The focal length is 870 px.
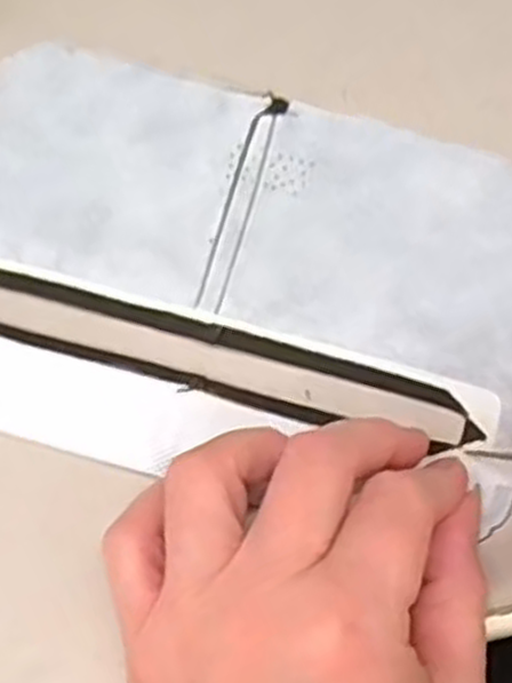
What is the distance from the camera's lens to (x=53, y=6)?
1.034 feet

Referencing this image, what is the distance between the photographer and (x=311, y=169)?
11.51 inches

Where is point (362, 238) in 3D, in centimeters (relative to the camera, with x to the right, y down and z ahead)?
(3.4, -3.2, 28.3)

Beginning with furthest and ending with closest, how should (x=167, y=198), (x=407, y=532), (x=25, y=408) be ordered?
(x=167, y=198), (x=25, y=408), (x=407, y=532)

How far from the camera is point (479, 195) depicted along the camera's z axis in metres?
0.29

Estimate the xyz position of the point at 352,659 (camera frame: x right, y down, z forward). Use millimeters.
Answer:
(21, 69, 184)

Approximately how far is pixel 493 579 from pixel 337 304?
0.313 ft

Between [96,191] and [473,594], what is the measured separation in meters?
0.17

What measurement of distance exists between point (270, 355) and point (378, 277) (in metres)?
0.04

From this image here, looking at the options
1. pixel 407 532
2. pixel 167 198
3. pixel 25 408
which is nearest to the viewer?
pixel 407 532

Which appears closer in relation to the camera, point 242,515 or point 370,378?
point 242,515

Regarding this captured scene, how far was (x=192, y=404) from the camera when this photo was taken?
0.26m

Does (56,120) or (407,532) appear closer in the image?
(407,532)

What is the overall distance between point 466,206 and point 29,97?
149 mm

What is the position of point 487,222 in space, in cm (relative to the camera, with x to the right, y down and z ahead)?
(7.5, -3.8, 28.3)

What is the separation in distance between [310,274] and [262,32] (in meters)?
0.09

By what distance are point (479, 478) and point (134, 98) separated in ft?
0.55

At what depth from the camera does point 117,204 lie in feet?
0.95

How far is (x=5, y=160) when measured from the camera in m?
0.29

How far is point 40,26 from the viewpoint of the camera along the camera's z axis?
1.025 feet

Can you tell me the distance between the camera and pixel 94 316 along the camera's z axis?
273 mm

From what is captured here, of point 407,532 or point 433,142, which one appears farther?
point 433,142

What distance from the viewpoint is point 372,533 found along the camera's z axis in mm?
204
